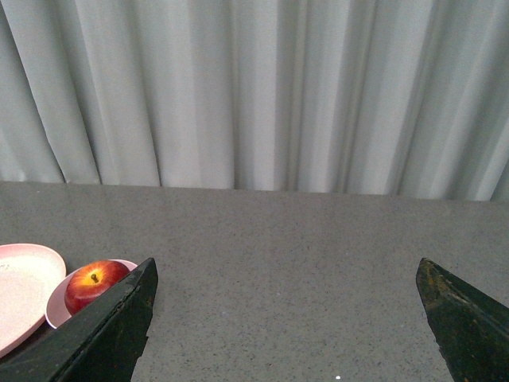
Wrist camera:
Query: how to center the jaws on the apple located at (91, 285)? left or right, up or down, how much
Result: You point straight at the apple located at (91, 285) after moving 20.5 cm to the left and 21.4 cm down.
Query: Looking down the gripper's axis, how far ahead of the tips is the apple located at (91, 285)?
Result: The fingertips would come level with the apple located at (91, 285) after a forward move of 19.7 cm.
